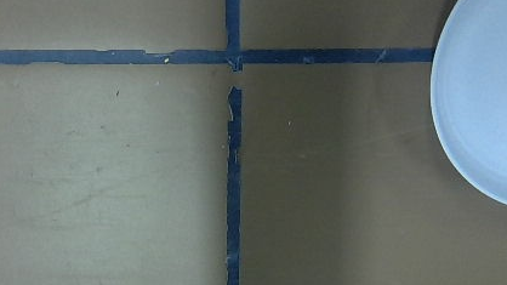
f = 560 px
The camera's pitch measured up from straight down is 15 deg.
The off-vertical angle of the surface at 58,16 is 90 deg.
